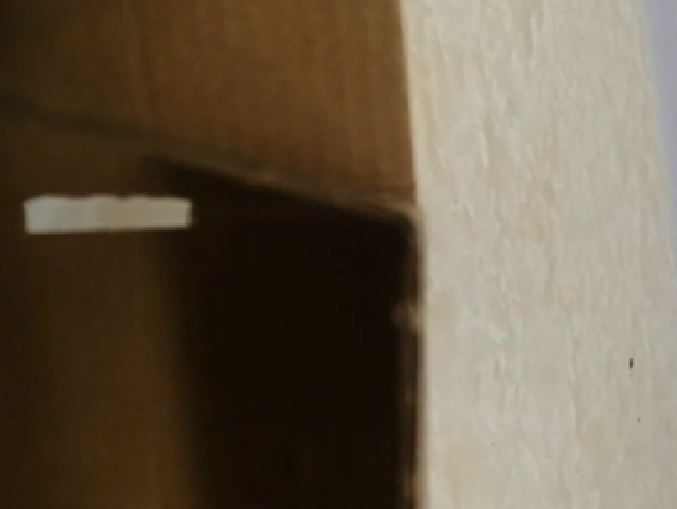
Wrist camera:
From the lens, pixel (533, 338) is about 38.8 centimetres away.
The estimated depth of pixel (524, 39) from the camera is 40.8 centimetres.
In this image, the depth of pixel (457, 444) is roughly 32.5 centimetres.
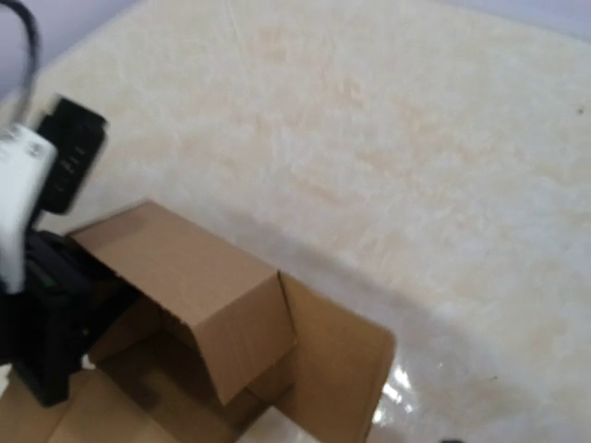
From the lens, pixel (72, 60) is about 62.6 centimetres away.
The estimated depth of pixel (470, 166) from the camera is 36.7 centimetres.
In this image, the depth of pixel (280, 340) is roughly 23.0 centimetres.
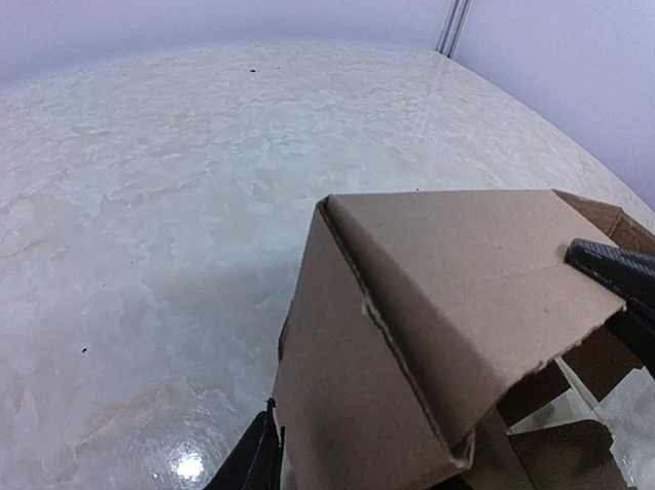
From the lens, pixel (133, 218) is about 21.2 centimetres away.
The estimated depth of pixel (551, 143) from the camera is 44.8 centimetres.
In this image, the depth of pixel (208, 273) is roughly 19.4 centimetres.
